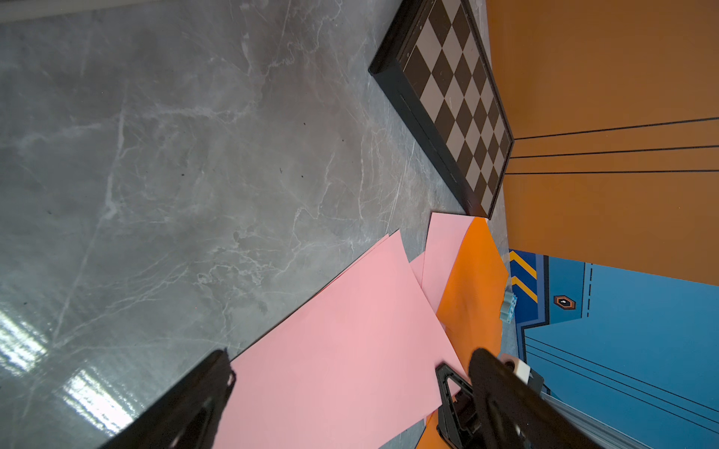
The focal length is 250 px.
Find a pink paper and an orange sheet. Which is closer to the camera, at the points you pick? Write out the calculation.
Pink paper: pixel (448, 225), depth ≈ 41.2 cm
Orange sheet: pixel (473, 296), depth ≈ 51.4 cm
Depths: 41.2 < 51.4
Closer: pink paper
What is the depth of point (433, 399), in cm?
42.9
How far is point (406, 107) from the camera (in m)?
0.288
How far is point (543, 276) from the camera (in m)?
0.633
